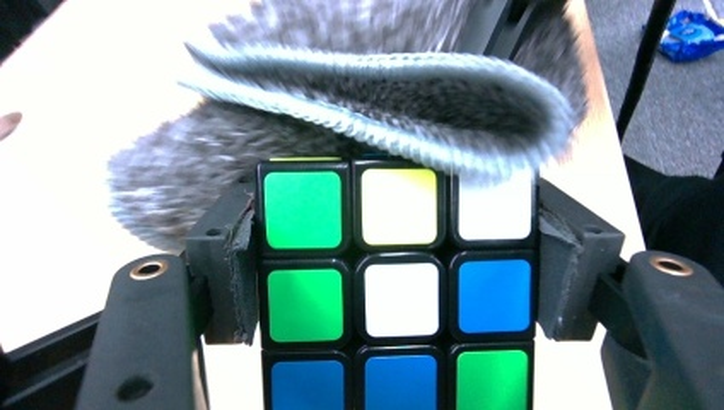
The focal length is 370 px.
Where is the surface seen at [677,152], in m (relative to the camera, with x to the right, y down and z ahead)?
(0.833, -0.139, 0.972)

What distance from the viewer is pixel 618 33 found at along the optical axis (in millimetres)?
1237

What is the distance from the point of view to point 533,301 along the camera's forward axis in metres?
0.08

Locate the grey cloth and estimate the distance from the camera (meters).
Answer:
[376,94], 0.103 meters

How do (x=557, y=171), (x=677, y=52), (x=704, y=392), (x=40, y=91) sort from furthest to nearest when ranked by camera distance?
(x=677, y=52) → (x=40, y=91) → (x=557, y=171) → (x=704, y=392)

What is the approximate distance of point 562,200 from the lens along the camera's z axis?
3.50 inches

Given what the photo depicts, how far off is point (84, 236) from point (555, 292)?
292 millimetres

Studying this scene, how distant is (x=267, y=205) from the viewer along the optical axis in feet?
0.27

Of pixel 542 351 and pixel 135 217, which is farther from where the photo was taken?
pixel 542 351

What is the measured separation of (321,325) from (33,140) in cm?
38.6

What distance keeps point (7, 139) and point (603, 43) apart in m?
1.52

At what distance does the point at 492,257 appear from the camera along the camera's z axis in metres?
0.08

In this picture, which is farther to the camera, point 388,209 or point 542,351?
point 542,351

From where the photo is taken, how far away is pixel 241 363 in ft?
0.61

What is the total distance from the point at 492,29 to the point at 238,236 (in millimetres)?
85

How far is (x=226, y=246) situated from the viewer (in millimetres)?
73

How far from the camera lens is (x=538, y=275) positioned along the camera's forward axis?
0.278 ft

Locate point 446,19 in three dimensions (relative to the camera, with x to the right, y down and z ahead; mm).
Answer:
(24, -53, 104)
